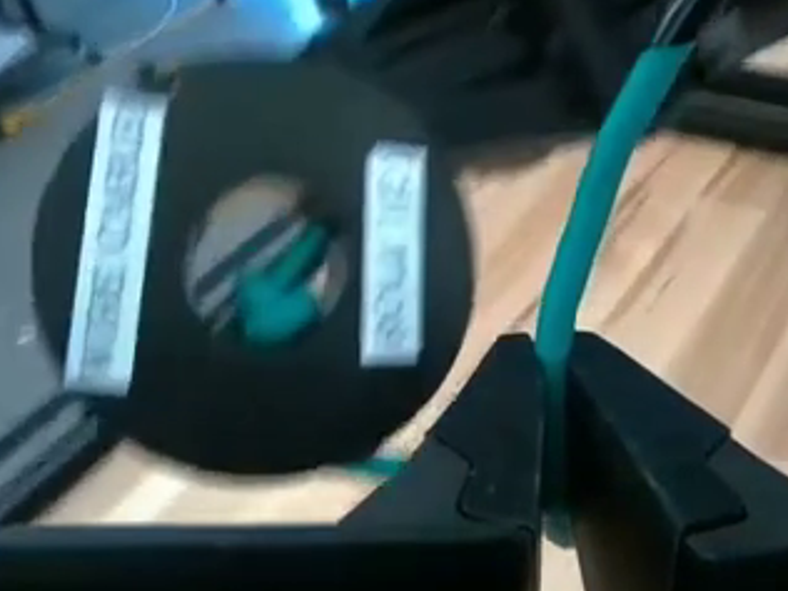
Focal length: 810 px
The black disc-shaped spool sits 4.7 in from the camera.
The black disc-shaped spool has a width of 2.0 in.
